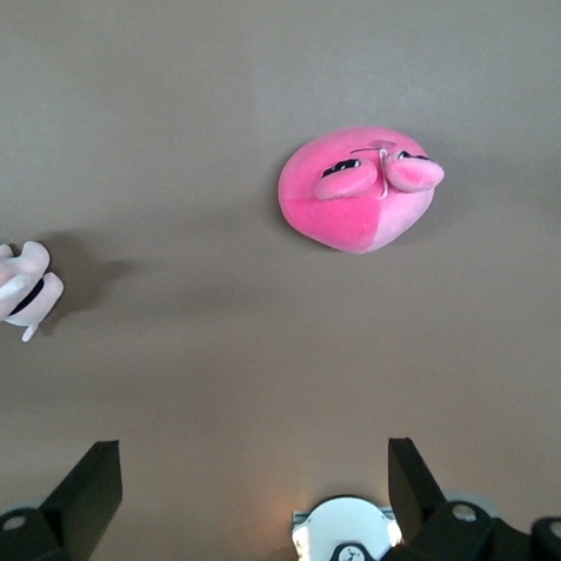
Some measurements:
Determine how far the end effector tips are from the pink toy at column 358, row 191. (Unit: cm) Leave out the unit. 33.1
